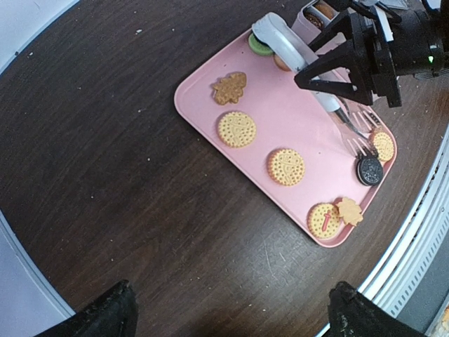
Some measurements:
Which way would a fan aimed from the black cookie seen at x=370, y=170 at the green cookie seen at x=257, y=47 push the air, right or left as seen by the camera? left
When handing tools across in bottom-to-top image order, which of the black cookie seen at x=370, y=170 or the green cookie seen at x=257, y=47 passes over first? the black cookie
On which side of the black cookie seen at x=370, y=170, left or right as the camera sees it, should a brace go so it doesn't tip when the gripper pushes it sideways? right
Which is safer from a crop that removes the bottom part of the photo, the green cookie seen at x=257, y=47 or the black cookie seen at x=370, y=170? the green cookie
